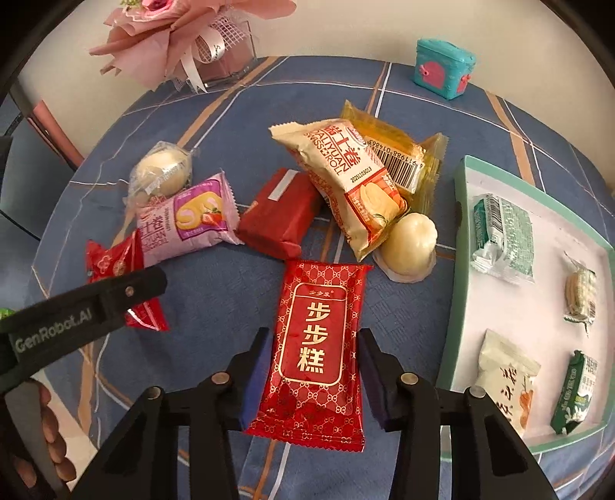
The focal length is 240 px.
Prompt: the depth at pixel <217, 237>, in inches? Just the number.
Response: 6.4

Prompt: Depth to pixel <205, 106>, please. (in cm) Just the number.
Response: 26.8

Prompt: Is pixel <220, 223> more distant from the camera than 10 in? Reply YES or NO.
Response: NO

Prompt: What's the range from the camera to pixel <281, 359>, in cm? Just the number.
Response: 11.8

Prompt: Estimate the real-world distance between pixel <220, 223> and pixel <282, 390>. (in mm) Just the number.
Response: 119

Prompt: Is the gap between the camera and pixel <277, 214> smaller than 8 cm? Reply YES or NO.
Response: NO

